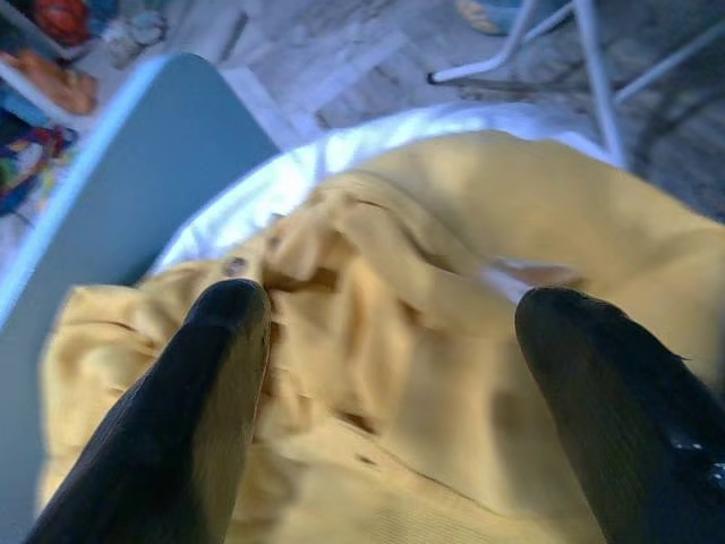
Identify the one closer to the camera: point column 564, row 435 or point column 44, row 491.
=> Looking at point column 564, row 435 and point column 44, row 491, what sits nearer the lens is point column 564, row 435.
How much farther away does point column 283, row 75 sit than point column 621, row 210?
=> The depth gap between point column 621, row 210 and the farther point column 283, row 75 is 102.3cm.
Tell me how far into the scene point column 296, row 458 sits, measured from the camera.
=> The picture puts point column 296, row 458 at a depth of 15.6cm.
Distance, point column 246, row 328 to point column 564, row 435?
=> The direct distance between point column 246, row 328 and point column 564, row 435 works out to 6.3cm.
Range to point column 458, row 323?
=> Looking through the camera, point column 458, row 323 is about 16.0cm away.
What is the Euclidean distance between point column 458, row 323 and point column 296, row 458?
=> The distance from point column 458, row 323 to point column 296, row 458 is 7.2cm.
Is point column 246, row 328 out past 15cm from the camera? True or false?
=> false
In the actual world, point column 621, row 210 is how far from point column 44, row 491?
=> Taking depth into account, point column 621, row 210 and point column 44, row 491 are 31.7cm apart.
